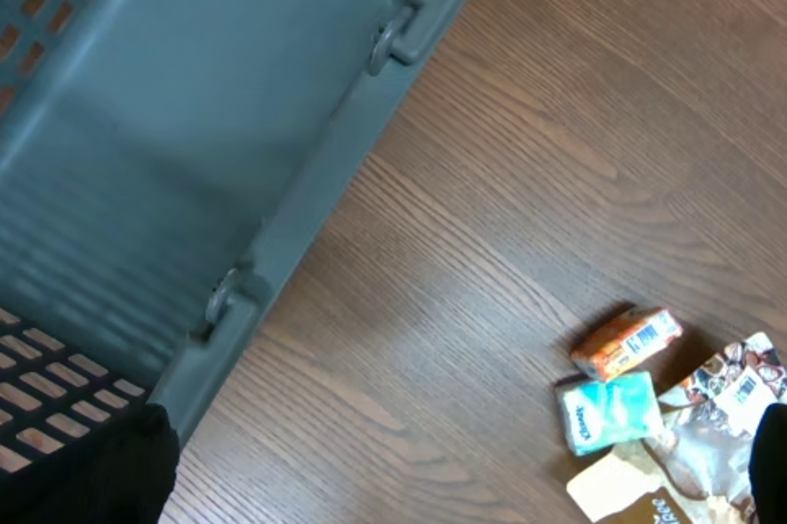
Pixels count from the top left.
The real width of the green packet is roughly 4.8 cm.
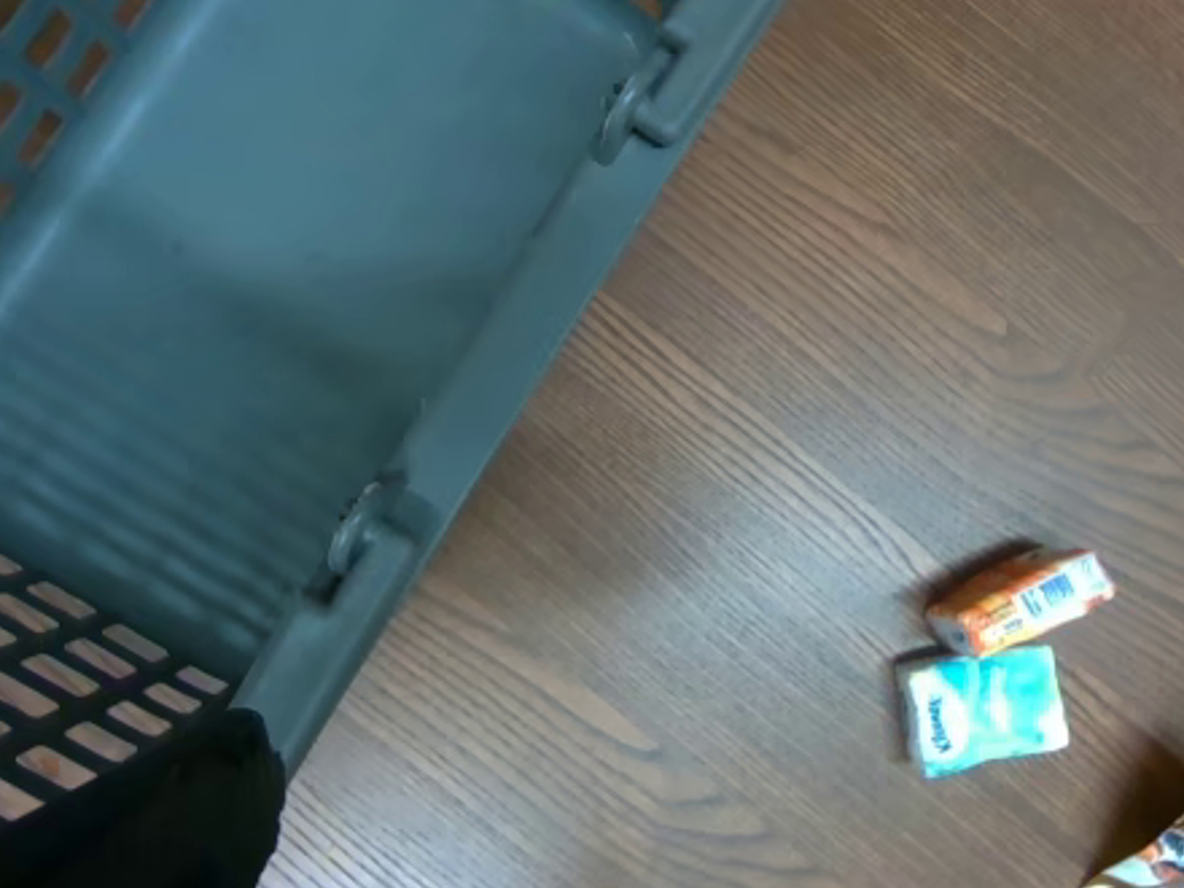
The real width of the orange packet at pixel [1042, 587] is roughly 4.0 cm.
